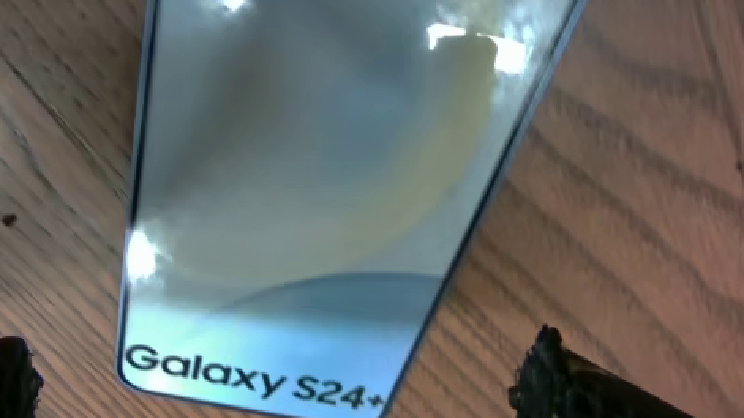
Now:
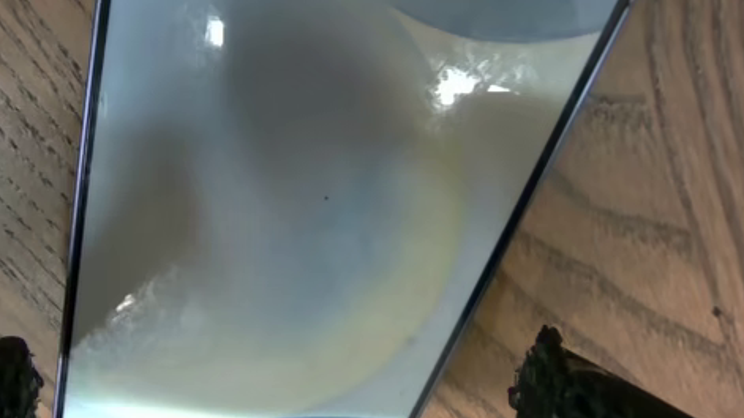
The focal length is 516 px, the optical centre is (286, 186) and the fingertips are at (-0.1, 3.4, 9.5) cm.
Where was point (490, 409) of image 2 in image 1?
[523, 272]
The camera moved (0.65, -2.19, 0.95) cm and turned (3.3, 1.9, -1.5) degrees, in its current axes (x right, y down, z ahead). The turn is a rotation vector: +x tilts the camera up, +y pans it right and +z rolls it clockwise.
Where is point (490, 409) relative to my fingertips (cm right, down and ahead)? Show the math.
In image 1: (523, 272)
Lens distortion: small
Corrected for the turn = (523, 272) rotated by (-3.3, -1.9, 1.5) degrees = (502, 307)
Disparity in y = 307 - 409 = -102 px
Pixels from centre = 307 - 186 = 121 px
Depth = (focal length * move down - pixels from centre * move ahead) / disparity = (516 * (-2.19) - 121 * 0.95) / (-102) = (-1130.04 - 114.95) / (-102) = -1244.99 / (-102) = 12.2 cm
Right of the camera = (x - centre x) * depth / focal length = (490 - 286) * 12.2 / 516 = 4.8 cm
Down from the camera = (y - centre y) * depth / focal length = (409 - 186) * 12.2 / 516 = 5.3 cm
From the fingertips = (right, down, depth) - fingertips = (4.8, 5.3, 12.2) - (-0.1, 3.4, 9.5) = (4.9, 1.9, 2.7) cm
Between the fingers? no
